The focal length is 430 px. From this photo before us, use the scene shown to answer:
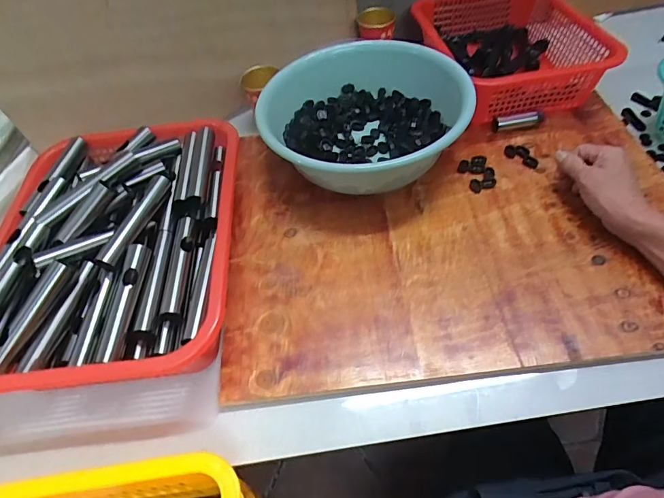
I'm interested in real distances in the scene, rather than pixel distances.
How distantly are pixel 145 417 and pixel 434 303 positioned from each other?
35.2cm

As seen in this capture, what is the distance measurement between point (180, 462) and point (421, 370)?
10.09 inches

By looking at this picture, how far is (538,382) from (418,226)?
0.771ft

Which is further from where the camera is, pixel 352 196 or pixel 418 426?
pixel 352 196

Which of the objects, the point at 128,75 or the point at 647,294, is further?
the point at 128,75

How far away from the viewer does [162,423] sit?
46.5 centimetres

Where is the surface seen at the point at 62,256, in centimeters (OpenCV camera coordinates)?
(-31.3, 0.8, 49.7)

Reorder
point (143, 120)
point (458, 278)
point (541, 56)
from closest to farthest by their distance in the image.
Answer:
point (458, 278)
point (143, 120)
point (541, 56)

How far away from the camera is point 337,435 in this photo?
0.44 metres

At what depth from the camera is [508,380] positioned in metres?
0.45

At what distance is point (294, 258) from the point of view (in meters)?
0.57

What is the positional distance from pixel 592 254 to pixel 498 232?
111 millimetres

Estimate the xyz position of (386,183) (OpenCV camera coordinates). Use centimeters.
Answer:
(7.2, -8.7, 56.6)

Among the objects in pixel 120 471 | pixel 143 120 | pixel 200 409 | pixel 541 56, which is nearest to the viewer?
pixel 120 471

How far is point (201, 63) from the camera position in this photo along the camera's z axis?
70.9 centimetres

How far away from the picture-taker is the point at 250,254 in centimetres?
57.5

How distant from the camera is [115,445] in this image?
460 mm

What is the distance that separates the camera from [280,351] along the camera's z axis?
48.7 centimetres

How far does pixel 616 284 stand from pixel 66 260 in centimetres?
64.4

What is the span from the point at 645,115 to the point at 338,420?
2.237 feet

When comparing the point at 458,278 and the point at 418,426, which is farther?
the point at 458,278

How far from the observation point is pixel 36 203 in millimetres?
544

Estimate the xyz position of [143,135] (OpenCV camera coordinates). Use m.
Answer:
(-0.267, -0.161, 0.605)
